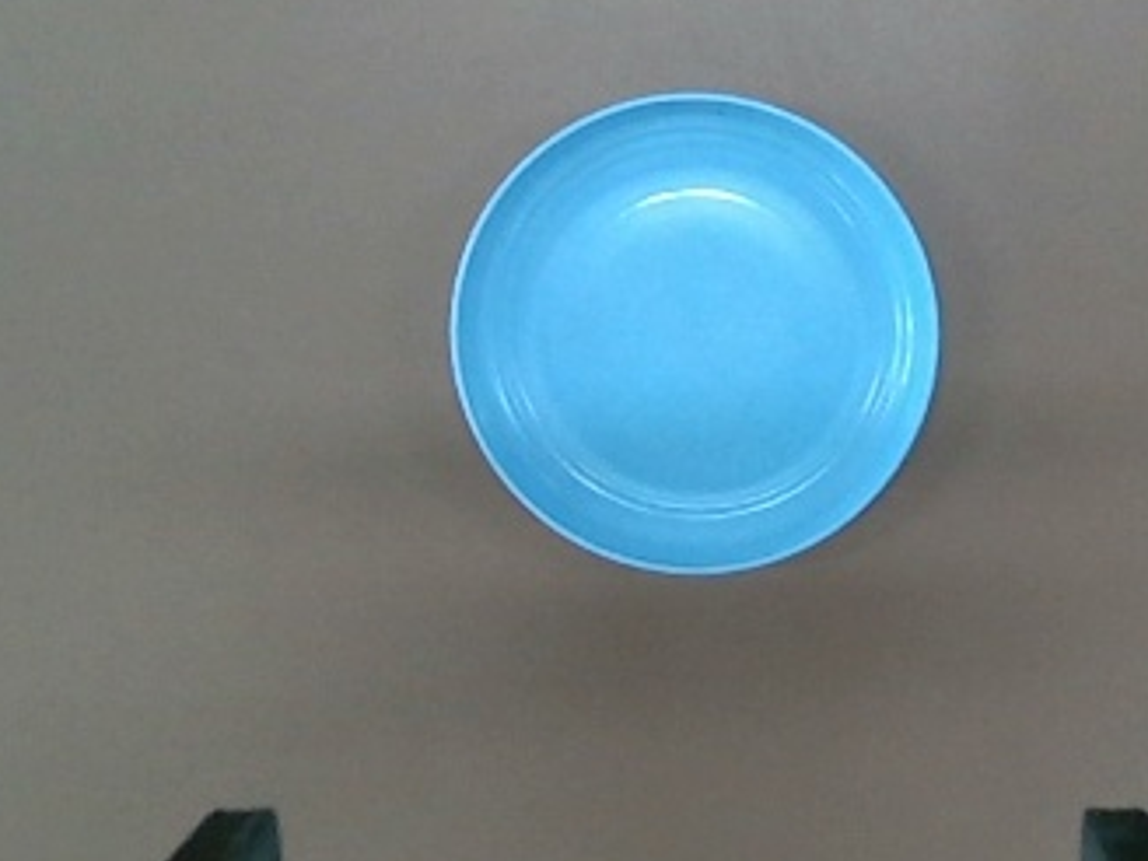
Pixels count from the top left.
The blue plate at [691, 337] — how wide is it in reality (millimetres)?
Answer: 199 mm
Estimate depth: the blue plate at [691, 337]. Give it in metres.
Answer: 0.571 m
